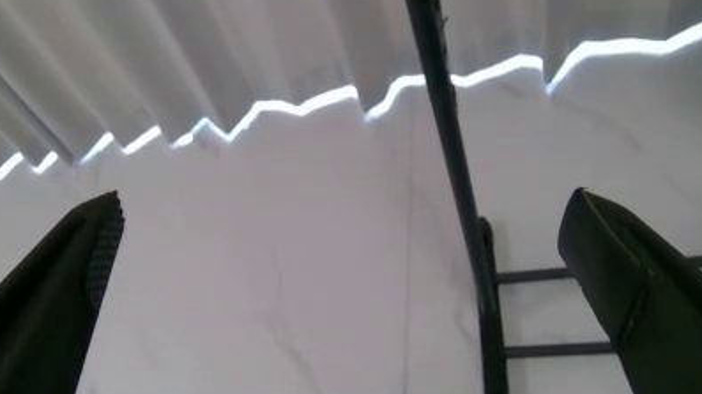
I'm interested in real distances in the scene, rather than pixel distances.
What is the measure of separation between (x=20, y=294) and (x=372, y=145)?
3.953 ft

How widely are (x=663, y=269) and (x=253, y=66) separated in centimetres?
133.0

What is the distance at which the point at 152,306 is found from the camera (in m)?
1.207

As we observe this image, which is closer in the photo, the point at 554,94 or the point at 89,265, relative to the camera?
the point at 89,265

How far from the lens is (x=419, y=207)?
120.5cm

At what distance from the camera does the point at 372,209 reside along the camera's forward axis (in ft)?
4.034

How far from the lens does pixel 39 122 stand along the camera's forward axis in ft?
5.032

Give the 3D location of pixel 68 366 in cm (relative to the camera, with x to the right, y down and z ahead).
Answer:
(-8.6, 5.2, 16.6)

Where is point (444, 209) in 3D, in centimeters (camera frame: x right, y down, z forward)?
(18.6, 2.7, 118.6)

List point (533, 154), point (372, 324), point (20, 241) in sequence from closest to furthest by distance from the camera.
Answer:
point (372, 324) → point (533, 154) → point (20, 241)

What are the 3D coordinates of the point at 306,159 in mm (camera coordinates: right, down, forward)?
(-107, -86, 1369)

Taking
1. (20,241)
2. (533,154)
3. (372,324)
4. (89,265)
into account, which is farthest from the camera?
(20,241)

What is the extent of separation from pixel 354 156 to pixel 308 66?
0.262 meters

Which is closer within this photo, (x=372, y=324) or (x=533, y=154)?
(x=372, y=324)

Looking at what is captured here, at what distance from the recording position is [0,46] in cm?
134.6

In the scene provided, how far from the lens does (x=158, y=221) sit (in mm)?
1367

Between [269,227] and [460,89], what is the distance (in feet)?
1.787

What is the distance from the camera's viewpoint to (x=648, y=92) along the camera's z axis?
1.242m

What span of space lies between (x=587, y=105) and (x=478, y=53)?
10.56 inches

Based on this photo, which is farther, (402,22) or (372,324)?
(402,22)

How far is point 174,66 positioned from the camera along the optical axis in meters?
1.404

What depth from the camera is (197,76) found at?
4.607 feet

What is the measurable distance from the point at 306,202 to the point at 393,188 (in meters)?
0.194
